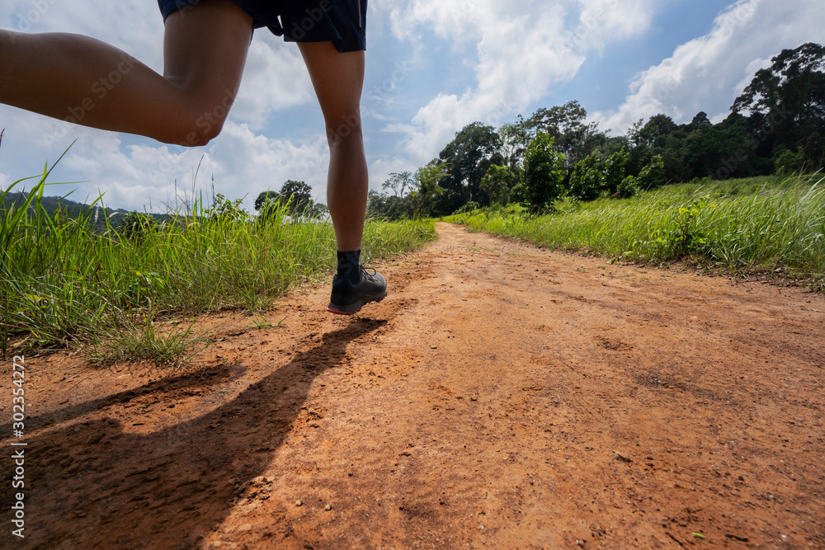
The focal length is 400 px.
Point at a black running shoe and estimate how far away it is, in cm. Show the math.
Position in the image: (356, 292)
Edges: (327, 306), (385, 279)
Apparent size = sqrt((385 - 327)^2 + (306 - 279)^2) = 64 px
Real size: about 20.0 cm
Depth = focal length * real size / apparent size = 400 * 20.0 / 64 = 125.0 cm
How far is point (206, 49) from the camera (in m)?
0.851
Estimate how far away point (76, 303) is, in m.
1.105
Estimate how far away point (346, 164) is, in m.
1.153
